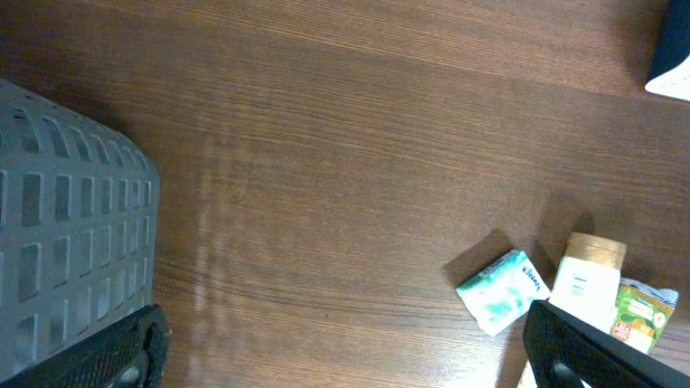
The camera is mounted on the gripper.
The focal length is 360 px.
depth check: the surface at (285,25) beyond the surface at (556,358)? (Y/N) Y
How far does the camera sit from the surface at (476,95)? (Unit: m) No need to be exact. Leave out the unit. 0.38
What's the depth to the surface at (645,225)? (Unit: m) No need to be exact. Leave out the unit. 0.39
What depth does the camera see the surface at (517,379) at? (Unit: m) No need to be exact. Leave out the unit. 0.38
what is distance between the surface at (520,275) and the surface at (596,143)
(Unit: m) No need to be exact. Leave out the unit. 0.17
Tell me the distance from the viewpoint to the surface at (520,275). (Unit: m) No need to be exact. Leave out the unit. 0.35
